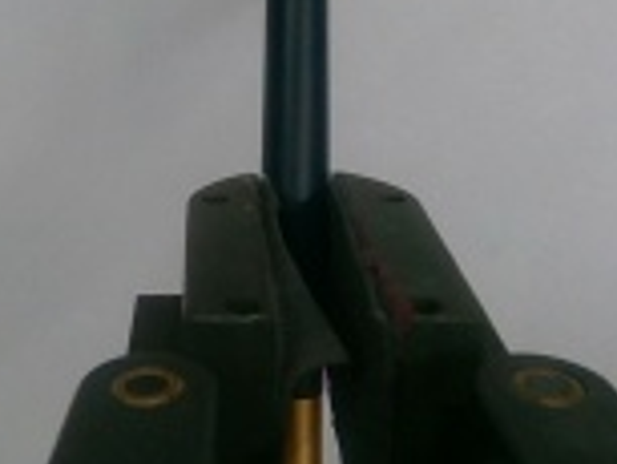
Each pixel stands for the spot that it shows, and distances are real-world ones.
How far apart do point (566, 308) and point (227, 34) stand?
0.105 metres

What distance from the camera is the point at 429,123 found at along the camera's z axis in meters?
0.216

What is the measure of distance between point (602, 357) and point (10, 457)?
0.144m

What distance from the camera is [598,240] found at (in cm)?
21.8

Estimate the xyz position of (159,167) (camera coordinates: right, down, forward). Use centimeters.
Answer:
(-3.7, -1.6, 21.0)

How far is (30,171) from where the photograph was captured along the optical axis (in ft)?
0.682

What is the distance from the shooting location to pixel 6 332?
20.7 centimetres

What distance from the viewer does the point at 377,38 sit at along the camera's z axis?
21.5cm

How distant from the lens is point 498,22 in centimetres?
21.7

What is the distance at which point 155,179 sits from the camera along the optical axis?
8.27 inches

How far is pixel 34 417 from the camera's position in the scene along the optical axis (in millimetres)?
207

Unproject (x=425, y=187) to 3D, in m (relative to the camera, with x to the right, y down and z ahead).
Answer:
(0.027, -0.011, 0.215)

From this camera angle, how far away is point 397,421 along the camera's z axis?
0.073 metres

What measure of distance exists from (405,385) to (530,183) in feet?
0.503

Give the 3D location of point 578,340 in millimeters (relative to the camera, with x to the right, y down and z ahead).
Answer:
(63, 26, 217)
